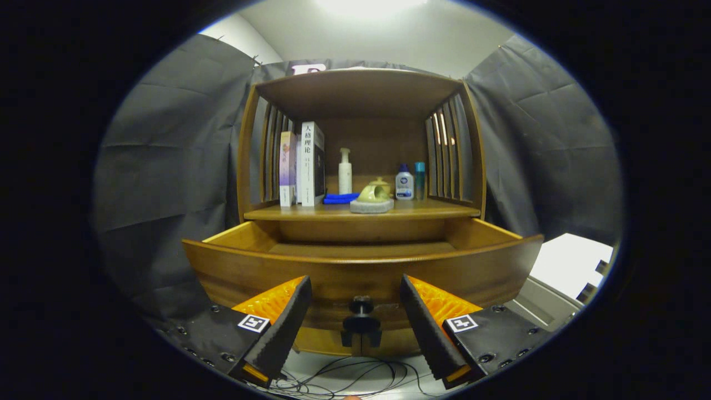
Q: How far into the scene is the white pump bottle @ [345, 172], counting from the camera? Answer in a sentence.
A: The estimated depth of the white pump bottle @ [345, 172] from the camera is 58.2 cm.
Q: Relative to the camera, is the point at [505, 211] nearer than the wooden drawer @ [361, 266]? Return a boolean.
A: false
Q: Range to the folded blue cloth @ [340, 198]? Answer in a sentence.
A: Seen from the camera, the folded blue cloth @ [340, 198] lies at a depth of 53.0 cm.
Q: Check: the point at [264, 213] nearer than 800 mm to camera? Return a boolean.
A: true
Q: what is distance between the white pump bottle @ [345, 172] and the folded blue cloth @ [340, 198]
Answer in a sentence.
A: distance from the white pump bottle @ [345, 172] to the folded blue cloth @ [340, 198] is roughly 11.3 cm
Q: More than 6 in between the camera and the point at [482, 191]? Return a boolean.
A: true
